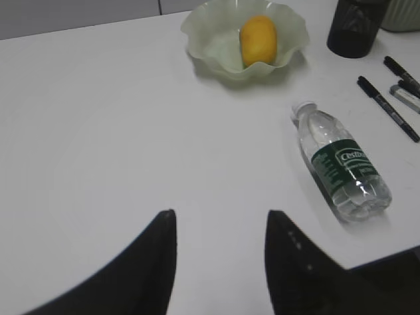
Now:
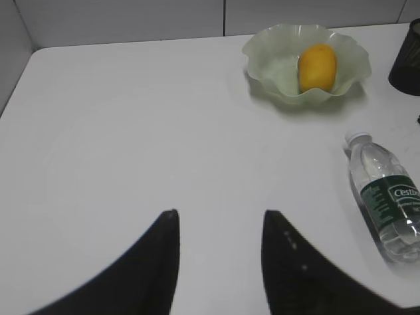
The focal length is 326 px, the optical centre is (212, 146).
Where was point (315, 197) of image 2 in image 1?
[270, 171]
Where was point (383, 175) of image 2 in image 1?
[330, 141]
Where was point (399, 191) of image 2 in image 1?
[345, 154]
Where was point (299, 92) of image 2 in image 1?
[243, 67]
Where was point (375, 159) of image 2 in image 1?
[321, 126]
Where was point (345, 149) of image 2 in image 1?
[293, 120]
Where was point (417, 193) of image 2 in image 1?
[362, 154]
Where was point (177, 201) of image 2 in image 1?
[132, 196]
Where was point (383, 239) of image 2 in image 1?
[336, 202]
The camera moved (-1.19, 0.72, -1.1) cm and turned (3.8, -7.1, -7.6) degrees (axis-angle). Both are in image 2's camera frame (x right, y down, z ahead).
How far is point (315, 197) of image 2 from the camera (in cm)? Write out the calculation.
Same point in image 1: (270, 171)
Lens distortion: small
With the camera's turn undone = (270, 171) rotated by (-3.8, 7.1, 7.6) degrees = (308, 204)
Parallax in x = 308 − 315 = -7 px, too small to triangulate
Estimated depth ≈ 41.2 cm
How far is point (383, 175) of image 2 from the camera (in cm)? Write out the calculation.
Same point in image 1: (330, 141)
Lens distortion: small
With the camera's turn undone = (330, 141) rotated by (-3.8, 7.1, 7.6) degrees = (377, 182)
Parallax in y = 182 − 175 = 7 px, too small to triangulate
Estimated depth ≈ 38.2 cm
